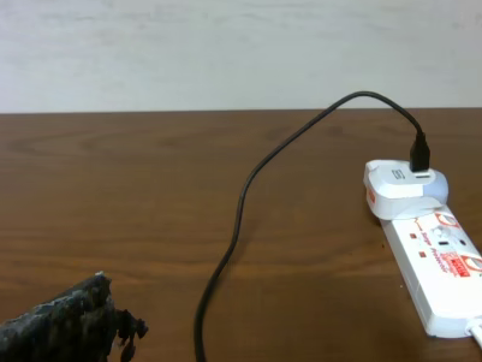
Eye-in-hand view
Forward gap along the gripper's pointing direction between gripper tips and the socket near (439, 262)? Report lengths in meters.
0.175
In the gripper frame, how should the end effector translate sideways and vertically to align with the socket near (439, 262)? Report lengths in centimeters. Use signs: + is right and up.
10.8, -12.3
